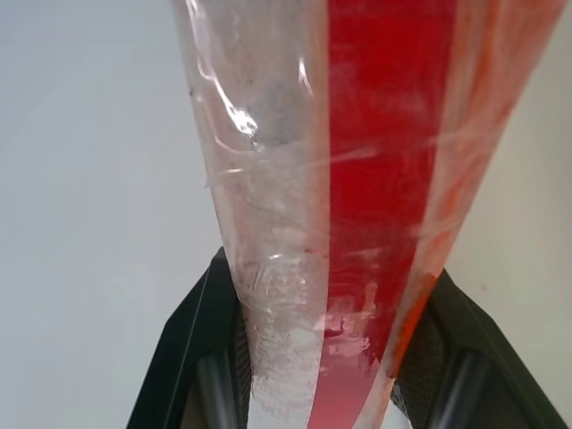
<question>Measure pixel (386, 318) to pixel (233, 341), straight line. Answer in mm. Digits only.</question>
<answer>29</answer>
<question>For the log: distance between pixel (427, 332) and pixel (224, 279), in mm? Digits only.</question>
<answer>41</answer>
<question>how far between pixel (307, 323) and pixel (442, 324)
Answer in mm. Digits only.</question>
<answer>24</answer>
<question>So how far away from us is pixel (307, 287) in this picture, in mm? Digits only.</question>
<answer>64</answer>
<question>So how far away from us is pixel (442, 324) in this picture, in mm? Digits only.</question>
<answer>62</answer>
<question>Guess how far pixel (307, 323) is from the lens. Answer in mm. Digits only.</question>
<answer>67</answer>
